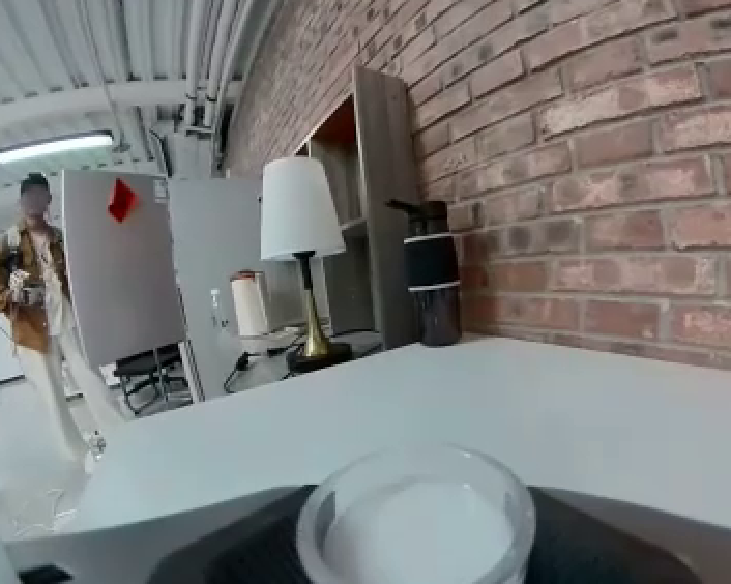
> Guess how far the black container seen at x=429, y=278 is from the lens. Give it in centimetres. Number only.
50
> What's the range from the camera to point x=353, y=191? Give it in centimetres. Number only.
87
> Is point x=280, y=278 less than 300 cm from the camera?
Yes.
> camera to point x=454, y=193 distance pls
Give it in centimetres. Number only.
58
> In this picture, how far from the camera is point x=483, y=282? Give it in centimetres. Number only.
55
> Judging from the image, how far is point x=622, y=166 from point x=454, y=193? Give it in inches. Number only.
12
